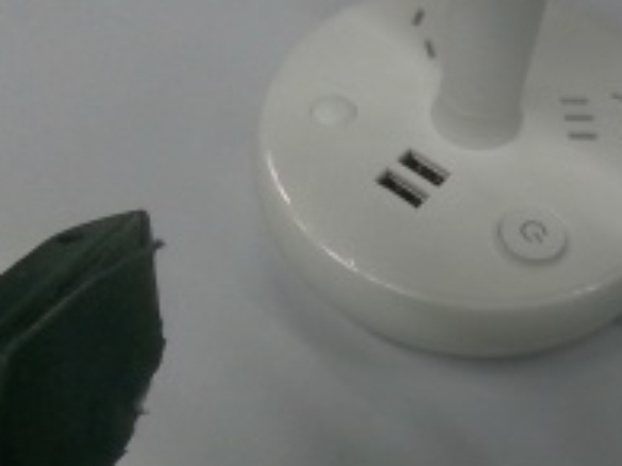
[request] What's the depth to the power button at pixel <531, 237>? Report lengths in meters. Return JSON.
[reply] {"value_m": 0.157}
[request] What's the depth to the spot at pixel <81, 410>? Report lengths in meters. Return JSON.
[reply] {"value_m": 0.076}
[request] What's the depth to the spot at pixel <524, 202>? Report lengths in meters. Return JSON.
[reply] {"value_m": 0.163}
